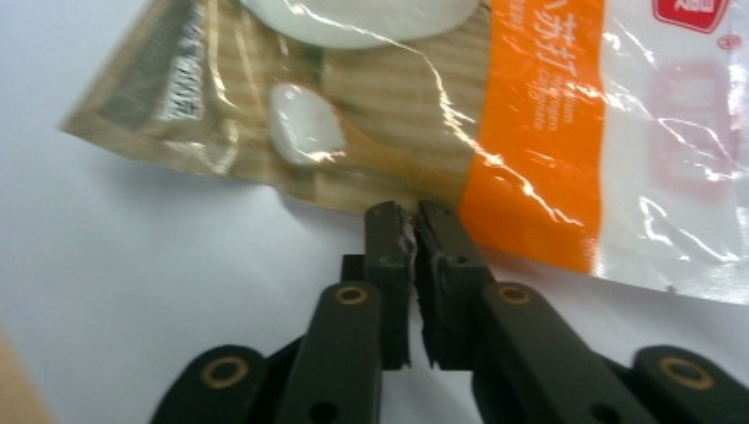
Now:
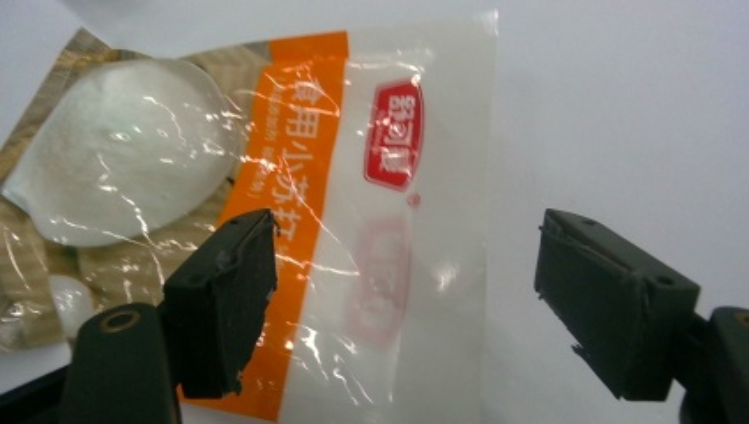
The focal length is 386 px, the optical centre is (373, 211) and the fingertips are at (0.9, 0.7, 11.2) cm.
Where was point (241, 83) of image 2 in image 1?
out of view
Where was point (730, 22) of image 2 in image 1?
out of view
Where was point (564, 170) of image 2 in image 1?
out of view
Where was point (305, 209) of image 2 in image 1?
[576, 50]
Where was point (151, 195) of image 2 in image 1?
[406, 2]
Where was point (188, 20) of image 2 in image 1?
out of view
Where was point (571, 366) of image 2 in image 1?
out of view
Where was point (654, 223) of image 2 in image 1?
out of view
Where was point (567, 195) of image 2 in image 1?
out of view
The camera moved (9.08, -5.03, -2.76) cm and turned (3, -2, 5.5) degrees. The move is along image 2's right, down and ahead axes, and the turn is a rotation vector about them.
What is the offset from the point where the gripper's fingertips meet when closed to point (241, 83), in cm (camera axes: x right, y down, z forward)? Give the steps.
In image 1: out of view, so can't triangulate
Depth ≈ 16.5 cm
Right of the camera = (x − centre x) × depth / focal length = (241 − 373) × 16.5 / 386 = -5.6 cm
Down from the camera = (y − centre y) × depth / focal length = (83 − 211) × 16.5 / 386 = -5.5 cm
From the fingertips = (right, down, depth) − fingertips = (-5.6, -5.5, 16.5) − (0.9, 0.7, 11.2) = (-6.5, -6.2, 5.3) cm
Between the fingers? no
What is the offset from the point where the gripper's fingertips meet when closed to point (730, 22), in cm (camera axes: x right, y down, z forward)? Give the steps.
In image 1: out of view, so can't triangulate
Depth ≈ 18.5 cm
Right of the camera = (x − centre x) × depth / focal length = (730 − 373) × 18.5 / 386 = 17.1 cm
Down from the camera = (y − centre y) × depth / focal length = (22 − 211) × 18.5 / 386 = -9.1 cm
From the fingertips = (right, down, depth) − fingertips = (17.1, -9.1, 18.5) − (0.9, 0.7, 11.2) = (16.2, -9.8, 7.3) cm
Between the fingers? no
